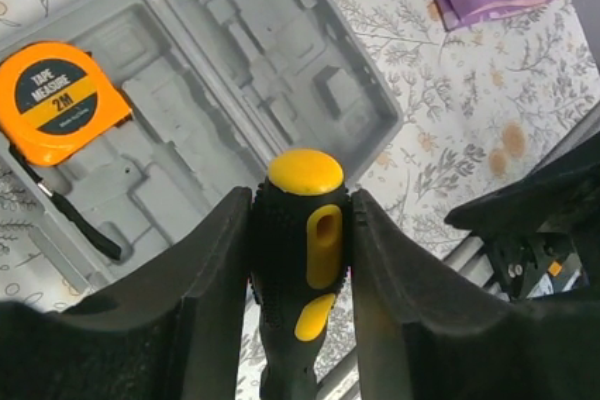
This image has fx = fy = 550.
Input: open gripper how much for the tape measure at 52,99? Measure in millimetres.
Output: about 58 millimetres
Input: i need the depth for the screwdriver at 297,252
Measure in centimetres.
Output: about 12.9 centimetres
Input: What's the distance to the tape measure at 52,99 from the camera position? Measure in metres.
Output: about 0.280 metres
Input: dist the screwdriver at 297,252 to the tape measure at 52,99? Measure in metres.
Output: about 0.204 metres
